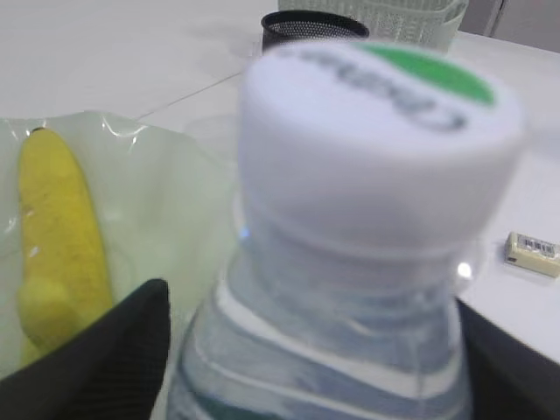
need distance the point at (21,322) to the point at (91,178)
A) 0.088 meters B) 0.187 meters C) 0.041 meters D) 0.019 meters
B
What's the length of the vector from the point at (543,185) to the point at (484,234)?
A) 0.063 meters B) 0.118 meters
B
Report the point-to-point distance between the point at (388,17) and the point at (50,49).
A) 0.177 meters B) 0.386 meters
B
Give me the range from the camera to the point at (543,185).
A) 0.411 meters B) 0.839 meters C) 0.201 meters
A
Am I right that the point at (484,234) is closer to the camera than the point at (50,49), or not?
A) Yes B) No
A
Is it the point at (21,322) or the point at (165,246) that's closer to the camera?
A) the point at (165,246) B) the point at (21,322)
B
